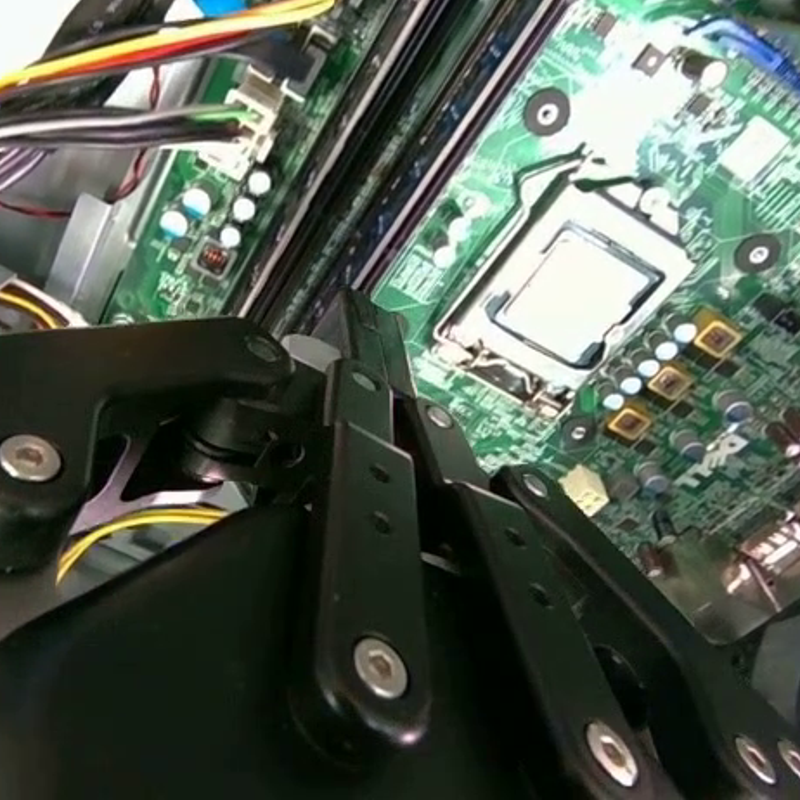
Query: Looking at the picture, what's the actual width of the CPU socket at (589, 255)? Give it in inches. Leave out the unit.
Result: 2.0
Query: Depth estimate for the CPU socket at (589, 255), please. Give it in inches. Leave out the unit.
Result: 7.6
